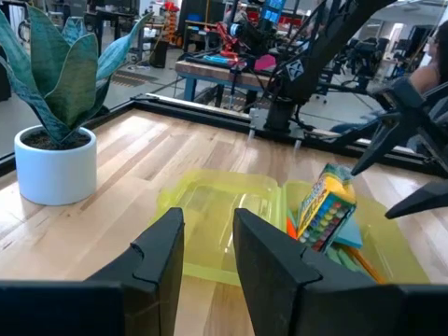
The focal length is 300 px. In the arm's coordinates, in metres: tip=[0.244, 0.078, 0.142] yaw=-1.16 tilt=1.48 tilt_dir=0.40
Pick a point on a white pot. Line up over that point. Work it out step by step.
White pot: pixel (56, 173)
Spot straight below the gripper: below the picture
Offset right in the picture: about -0.150 m
Offset up in the picture: about 0.220 m
Picture right, in the arm's axes = (cos(yaw), sin(yaw)) = (cos(-1.16), sin(-1.16)) = (0.399, -0.917)
Picture up, in the arm's axes = (-sin(yaw), cos(yaw)) = (0.917, 0.399)
Move = offset right * picture right + offset up * picture up = -0.150 * (0.399, -0.917) + 0.220 * (0.917, 0.399) = (0.142, 0.225) m
New position = tip + move = (0.244, 0.078) + (0.142, 0.225) = (0.386, 0.303) m
Length of the move = sqrt(0.142^2 + 0.225^2) = 0.266 m
Lined up to begin with (within 0.02 m)? 0.266 >= 0.02, so no
